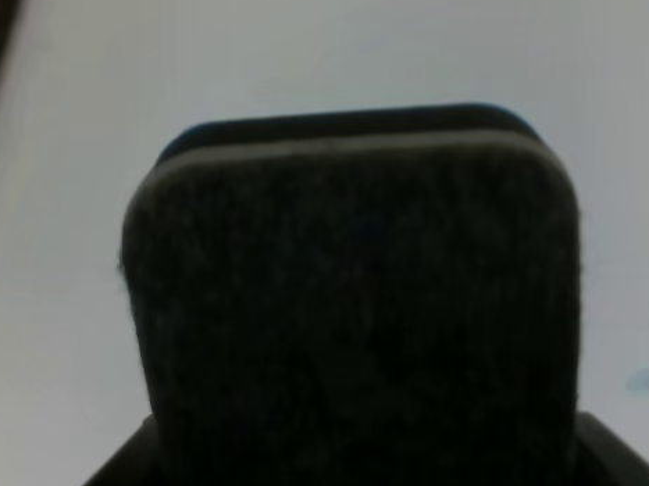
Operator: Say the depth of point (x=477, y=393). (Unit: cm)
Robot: About 10.1 cm
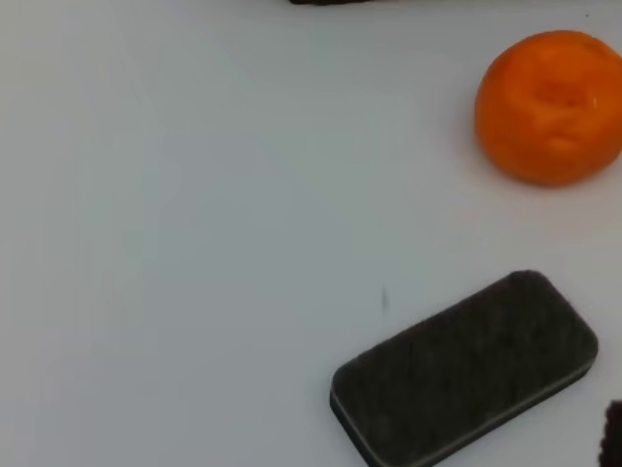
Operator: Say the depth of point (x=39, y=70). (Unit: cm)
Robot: About 48.6 cm
